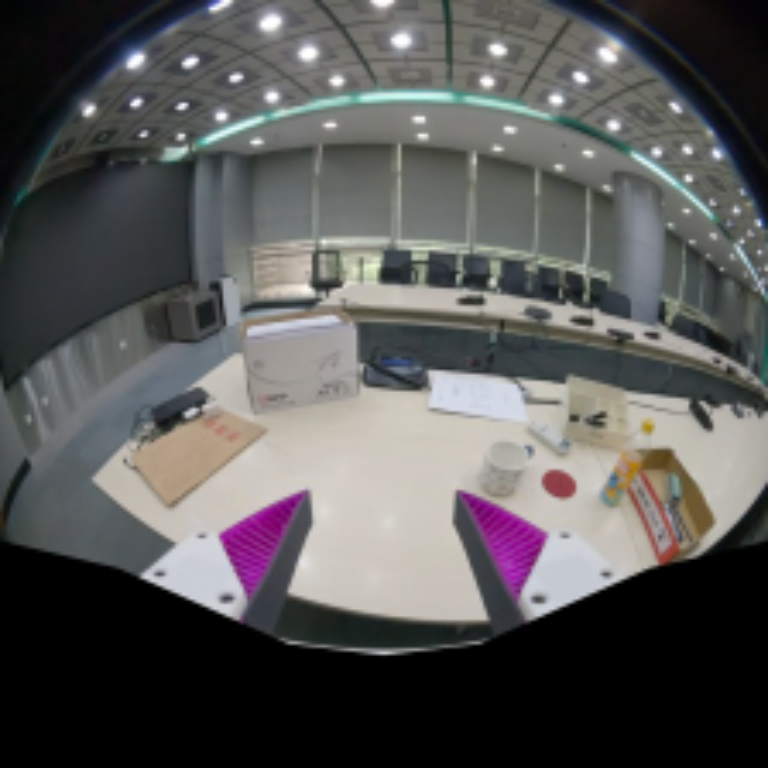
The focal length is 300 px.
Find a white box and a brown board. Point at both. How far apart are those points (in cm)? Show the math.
White box: at (300, 358), depth ≈ 77.4 cm
Brown board: at (193, 450), depth ≈ 63.0 cm
Offset across the image ≈ 34.9 cm
Depth offset = 77.4 - 63.0 = 14.4 cm
Distance = sqrt(offset across the image^2 + depth offset^2) = sqrt(34.9^2 + 14.4^2) = 37.8 cm
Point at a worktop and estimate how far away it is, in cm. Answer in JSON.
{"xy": [378, 464], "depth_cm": 64.4}
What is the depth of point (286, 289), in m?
5.289
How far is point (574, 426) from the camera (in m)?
0.687
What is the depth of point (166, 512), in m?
0.457
